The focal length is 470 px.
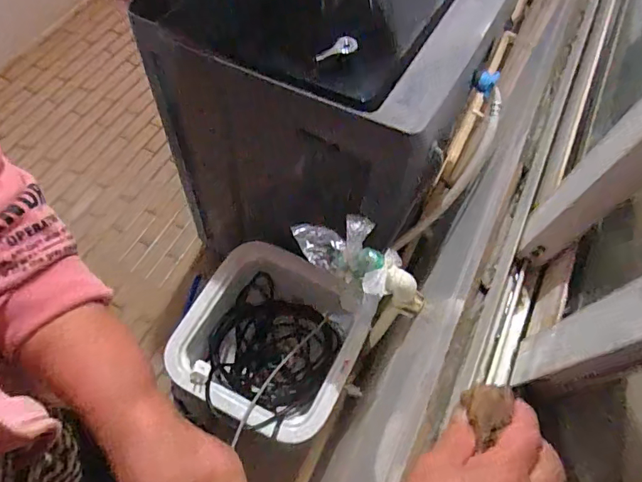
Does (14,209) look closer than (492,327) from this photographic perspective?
Yes

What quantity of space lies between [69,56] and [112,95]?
185mm

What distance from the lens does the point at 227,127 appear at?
37.55 inches

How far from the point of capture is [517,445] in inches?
12.57

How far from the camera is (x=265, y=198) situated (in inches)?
45.56

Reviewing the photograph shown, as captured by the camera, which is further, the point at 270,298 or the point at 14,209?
the point at 270,298

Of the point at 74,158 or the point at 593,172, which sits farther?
the point at 74,158

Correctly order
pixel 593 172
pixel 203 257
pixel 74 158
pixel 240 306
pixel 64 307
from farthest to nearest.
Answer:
pixel 74 158
pixel 203 257
pixel 240 306
pixel 593 172
pixel 64 307

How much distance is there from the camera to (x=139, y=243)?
1.423 m

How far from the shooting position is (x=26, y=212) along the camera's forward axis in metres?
0.339

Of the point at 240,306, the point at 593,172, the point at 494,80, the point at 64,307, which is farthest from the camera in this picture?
the point at 240,306

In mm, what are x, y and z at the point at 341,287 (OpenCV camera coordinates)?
(50, 108, 1081)

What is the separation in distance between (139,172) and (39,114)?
0.427m

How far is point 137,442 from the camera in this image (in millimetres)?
327

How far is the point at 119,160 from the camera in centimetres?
158.9

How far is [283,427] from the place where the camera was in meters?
0.875

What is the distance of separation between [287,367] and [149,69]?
2.107 feet

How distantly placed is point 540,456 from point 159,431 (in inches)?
10.52

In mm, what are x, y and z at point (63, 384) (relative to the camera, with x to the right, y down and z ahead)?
(-173, 96, 326)

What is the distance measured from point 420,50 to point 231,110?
38.4cm

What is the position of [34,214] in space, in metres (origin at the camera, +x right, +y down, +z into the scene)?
(-0.202, -0.019, 0.342)

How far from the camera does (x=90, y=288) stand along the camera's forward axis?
35.4 centimetres

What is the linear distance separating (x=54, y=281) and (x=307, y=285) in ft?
2.527
